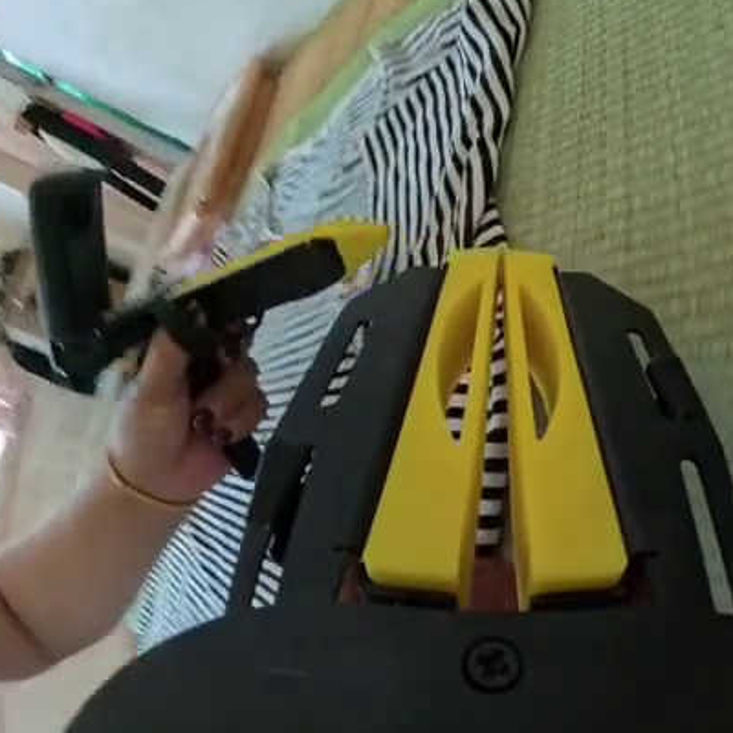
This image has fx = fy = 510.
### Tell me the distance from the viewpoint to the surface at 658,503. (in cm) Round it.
6 centimetres or so.

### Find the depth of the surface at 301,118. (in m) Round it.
Estimated at 0.67 metres.

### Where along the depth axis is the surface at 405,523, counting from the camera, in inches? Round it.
Estimated at 3 inches.

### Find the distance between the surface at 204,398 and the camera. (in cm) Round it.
27 centimetres from the camera.

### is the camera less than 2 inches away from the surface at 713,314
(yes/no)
no

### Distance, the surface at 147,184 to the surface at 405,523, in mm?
~1630 millimetres

